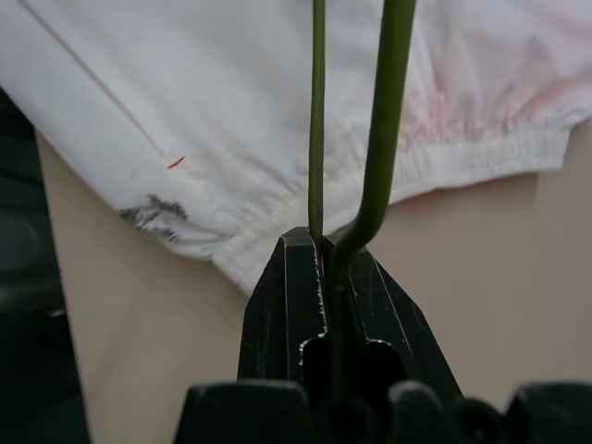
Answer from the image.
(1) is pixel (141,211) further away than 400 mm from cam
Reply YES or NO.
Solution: NO
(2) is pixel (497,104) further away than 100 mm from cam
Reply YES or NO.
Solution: YES
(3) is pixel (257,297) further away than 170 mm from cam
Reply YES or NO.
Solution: NO
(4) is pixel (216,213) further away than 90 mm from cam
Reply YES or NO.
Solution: YES
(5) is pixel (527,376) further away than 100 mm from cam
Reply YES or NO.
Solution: YES
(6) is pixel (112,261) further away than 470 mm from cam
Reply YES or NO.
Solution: NO
